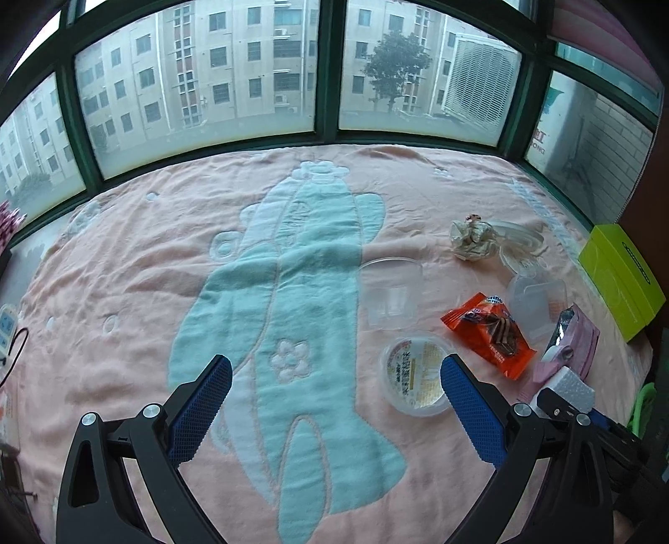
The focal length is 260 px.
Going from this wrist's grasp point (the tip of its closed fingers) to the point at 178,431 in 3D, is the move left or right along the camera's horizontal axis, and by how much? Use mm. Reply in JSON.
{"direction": "left", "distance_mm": 48}

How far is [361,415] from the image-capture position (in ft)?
0.60

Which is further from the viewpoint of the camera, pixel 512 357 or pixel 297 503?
pixel 512 357

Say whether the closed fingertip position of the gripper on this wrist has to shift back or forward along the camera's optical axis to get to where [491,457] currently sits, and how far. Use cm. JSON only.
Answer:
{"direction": "back", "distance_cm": 7.3}

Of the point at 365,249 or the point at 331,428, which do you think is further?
the point at 365,249

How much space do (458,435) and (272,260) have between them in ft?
0.83

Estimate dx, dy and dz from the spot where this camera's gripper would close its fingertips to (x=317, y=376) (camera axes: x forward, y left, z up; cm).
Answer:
(7.4, 1.3, -4.1)

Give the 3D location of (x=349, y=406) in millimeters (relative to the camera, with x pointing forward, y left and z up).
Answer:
(188, -13, -97)

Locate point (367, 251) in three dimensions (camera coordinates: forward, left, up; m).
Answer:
(0.293, -0.039, 0.038)

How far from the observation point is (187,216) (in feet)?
1.09

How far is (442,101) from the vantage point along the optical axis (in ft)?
1.69

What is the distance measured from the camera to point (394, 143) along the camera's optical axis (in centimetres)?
55.0

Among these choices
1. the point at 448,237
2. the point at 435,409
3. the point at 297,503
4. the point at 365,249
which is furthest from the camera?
the point at 448,237

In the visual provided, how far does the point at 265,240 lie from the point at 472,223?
0.26 metres

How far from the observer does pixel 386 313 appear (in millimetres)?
246

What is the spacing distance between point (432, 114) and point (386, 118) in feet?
0.46

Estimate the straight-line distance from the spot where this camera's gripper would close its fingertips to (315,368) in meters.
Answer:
0.09

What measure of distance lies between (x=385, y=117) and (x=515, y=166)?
463 millimetres

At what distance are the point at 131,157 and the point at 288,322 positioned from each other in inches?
23.16

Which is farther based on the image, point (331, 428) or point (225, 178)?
point (225, 178)

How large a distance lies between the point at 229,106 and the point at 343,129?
276mm

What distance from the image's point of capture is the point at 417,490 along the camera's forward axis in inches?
5.55

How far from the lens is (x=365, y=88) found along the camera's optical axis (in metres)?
0.46

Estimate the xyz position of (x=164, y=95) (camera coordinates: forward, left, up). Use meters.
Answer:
(0.350, 0.366, 0.410)

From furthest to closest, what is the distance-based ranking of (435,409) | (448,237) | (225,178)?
(225,178)
(448,237)
(435,409)

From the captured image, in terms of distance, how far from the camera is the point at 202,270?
0.876 ft

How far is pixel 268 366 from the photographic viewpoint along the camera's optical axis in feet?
0.68
